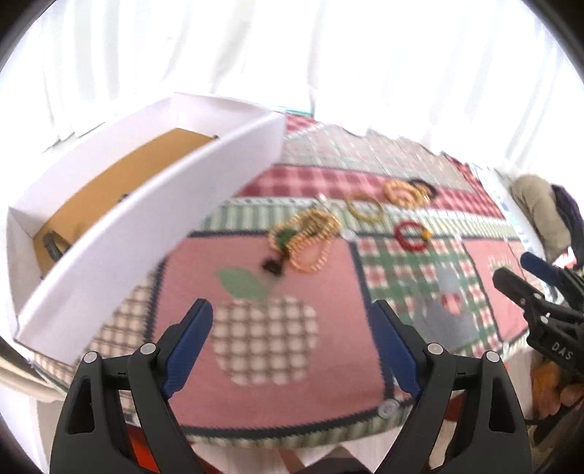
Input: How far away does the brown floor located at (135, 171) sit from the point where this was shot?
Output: 13.6 inches.
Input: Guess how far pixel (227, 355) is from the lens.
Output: 7.6 inches.
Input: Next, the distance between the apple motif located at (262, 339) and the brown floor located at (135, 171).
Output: 15.1 inches.
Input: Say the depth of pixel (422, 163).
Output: 20.7 inches.
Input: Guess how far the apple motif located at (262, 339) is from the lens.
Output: 8.3 inches.
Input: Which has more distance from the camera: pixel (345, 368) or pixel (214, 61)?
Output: Pixel (214, 61).
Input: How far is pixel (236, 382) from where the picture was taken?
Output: 6.9 inches.
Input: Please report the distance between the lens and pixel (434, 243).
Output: 13.0 inches.
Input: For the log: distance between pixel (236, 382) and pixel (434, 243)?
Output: 14.2 inches.
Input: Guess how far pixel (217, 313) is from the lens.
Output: 8.7 inches.
